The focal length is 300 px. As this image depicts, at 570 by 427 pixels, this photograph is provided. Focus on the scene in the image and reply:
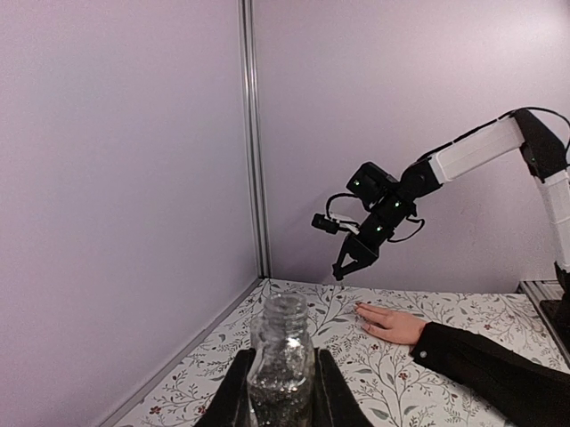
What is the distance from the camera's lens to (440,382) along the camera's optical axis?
0.384 metres

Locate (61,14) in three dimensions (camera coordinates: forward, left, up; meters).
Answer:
(0.273, 0.297, 0.262)

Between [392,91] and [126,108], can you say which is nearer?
[126,108]

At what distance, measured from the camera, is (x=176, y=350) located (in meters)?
0.530

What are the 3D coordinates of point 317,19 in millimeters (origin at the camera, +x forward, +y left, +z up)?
(660, -90, 481)

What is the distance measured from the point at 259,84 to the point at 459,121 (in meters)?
0.513

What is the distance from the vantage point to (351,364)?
464 mm

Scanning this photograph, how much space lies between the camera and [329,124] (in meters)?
0.723

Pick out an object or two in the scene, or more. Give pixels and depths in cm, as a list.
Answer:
- open glittery bottle [283, 351]: 7.6 cm

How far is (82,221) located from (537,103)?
941 millimetres

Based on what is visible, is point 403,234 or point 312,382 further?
point 403,234

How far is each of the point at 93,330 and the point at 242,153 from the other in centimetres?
55.0

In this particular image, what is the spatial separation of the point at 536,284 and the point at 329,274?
1.936 ft

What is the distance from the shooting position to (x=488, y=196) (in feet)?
2.039

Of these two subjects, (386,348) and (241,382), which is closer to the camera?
(241,382)

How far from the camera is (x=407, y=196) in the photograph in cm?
49.9

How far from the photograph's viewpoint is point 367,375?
1.419ft

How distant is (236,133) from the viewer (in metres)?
0.732
